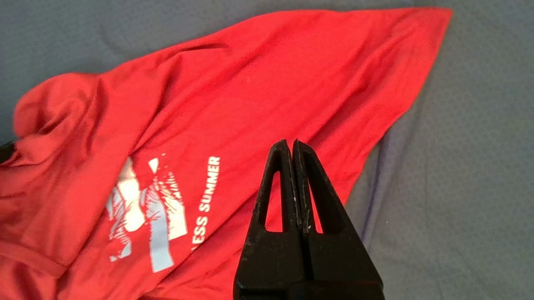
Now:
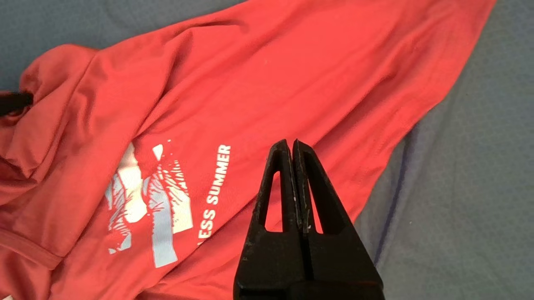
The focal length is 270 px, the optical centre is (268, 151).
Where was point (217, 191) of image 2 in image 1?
[208, 199]
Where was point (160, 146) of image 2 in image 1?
[155, 159]
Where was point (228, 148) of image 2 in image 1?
[218, 159]
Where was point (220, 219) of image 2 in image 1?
[211, 226]
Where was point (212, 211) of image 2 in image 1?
[205, 218]
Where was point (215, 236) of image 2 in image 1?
[208, 241]
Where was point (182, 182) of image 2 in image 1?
[177, 192]
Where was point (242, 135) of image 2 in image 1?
[230, 147]
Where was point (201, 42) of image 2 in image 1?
[190, 64]
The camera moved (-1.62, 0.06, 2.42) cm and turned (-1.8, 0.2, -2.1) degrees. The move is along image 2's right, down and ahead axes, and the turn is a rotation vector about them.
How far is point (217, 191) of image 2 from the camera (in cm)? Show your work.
Match in image 1: (208, 199)
Lens distortion: small
With the camera's turn undone = (208, 199) rotated by (1.8, -0.2, 2.1) degrees = (206, 188)
Disparity in x = 206 - 217 = -11 px
Pixels from centre = 206 - 268 = -62 px
Depth = (focal length · move right - pixels from centre · move ahead) / disparity = (270 · (-1.62) - (-62) · 2.42) / (-11) = (-437.4 - (-150.04)) / (-11) = -287.36 / (-11) = 26.1 cm
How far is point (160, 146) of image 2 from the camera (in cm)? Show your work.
Match in image 1: (155, 159)
Lens distortion: small
With the camera's turn undone = (155, 159) rotated by (1.8, -0.2, 2.1) degrees = (154, 146)
Disparity in x = 154 - 160 = -6 px, too small to triangulate
Depth by eye ≈ 27.2 cm
